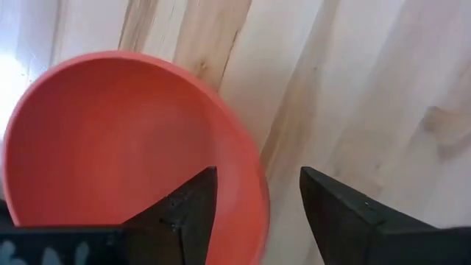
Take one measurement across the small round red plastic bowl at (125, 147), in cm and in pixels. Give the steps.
Actual span ≈ 13.8 cm
Edges: (9, 124), (264, 178)
Apparent span = √((264 - 9)² + (178 - 124)²) = 261 px
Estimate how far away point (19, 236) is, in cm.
3.5
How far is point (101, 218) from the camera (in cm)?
16.9
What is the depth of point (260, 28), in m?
0.162
